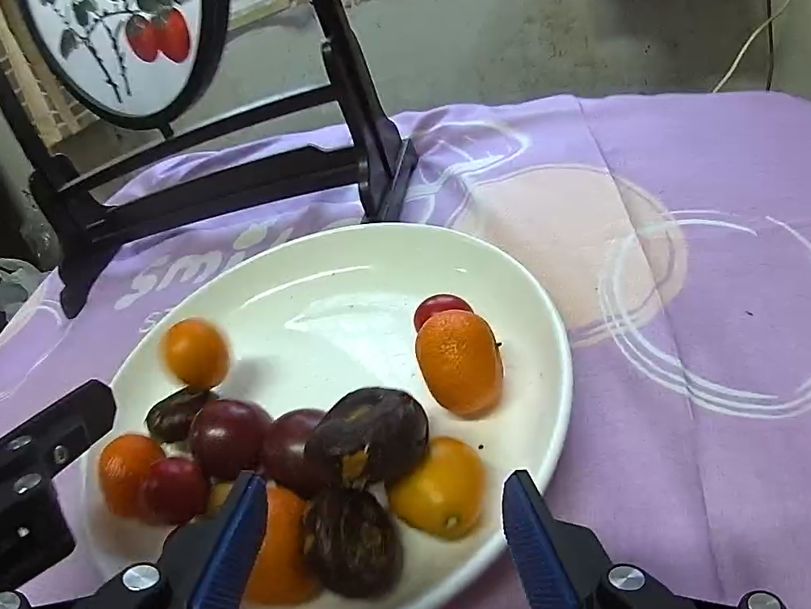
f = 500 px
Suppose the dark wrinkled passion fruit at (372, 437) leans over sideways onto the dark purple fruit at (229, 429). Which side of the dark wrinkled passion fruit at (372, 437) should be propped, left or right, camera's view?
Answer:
Left
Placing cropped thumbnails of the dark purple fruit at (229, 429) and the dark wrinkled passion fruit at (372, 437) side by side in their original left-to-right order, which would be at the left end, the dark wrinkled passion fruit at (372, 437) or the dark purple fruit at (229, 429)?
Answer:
The dark purple fruit
